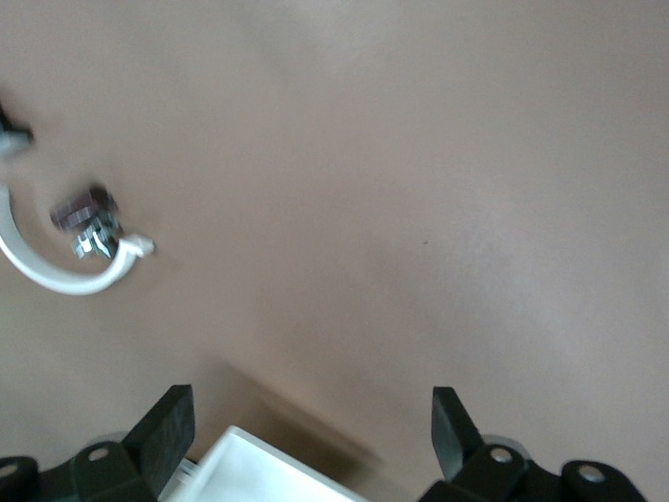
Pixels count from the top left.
**Question:** The point at (117, 265): more than 30 centimetres from the lens or not? Answer yes or no.
**Answer:** yes

**Question:** What's the depth to the point at (468, 98) in centimetres? A rough figure will do. Say it as you would aloud.
**Answer:** thirty-seven centimetres

**Question:** Given the point at (62, 314) and the point at (576, 149), return the one farther from the camera.
**Answer:** the point at (62, 314)

